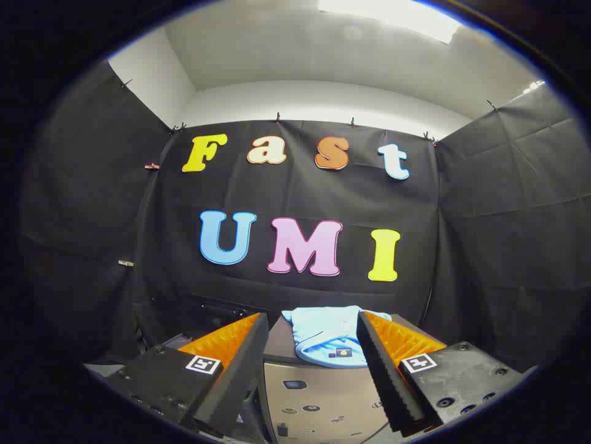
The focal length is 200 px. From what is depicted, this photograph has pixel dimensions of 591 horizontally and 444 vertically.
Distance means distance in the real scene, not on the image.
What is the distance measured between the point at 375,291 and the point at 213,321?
0.75 meters

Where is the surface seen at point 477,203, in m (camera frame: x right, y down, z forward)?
(0.867, -0.119, 0.674)

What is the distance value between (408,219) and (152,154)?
182.0 cm

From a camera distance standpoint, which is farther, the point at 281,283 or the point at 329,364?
the point at 281,283

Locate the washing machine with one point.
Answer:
[322, 401]

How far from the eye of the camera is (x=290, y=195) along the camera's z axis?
1060mm

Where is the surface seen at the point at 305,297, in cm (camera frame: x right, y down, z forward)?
(4.0, 41.5, 90.8)

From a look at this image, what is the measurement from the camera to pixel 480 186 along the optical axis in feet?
2.16

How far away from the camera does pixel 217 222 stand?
1.05m

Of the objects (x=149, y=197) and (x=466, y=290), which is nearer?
(x=466, y=290)

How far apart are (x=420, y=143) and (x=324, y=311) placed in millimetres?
1321

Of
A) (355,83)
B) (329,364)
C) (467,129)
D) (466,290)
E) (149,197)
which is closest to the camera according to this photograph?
(329,364)

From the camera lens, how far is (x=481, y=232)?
62.5 centimetres

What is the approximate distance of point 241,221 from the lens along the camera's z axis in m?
1.04

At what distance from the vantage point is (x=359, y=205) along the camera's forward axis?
101.3cm

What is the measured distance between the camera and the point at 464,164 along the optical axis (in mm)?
774

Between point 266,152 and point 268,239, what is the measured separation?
602 mm

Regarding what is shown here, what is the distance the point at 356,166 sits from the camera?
3.526 feet
